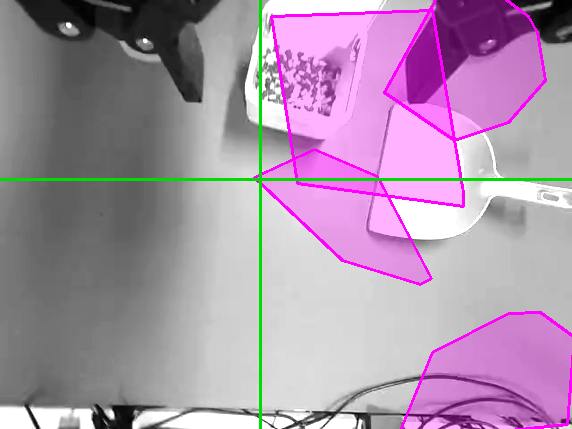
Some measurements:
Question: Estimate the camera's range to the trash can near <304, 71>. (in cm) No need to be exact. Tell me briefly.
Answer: Somewhere near 58 centimeters.

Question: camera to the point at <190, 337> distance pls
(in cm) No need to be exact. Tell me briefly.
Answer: It's about 56 centimeters away.

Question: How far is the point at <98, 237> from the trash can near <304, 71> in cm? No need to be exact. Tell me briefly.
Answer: About 43 centimeters, straight-line.

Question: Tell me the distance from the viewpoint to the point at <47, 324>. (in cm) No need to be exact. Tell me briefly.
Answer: Its depth is about 54 centimeters.

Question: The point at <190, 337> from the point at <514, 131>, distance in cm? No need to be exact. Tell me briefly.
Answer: Around 68 centimeters.

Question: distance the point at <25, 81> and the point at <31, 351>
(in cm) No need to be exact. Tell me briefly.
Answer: ~42 centimeters

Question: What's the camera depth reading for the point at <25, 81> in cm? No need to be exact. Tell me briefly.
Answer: It's about 54 centimeters away.

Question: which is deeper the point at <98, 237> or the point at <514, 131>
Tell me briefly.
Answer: The point at <514, 131>, I'd say.

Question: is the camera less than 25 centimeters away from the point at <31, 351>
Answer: No.

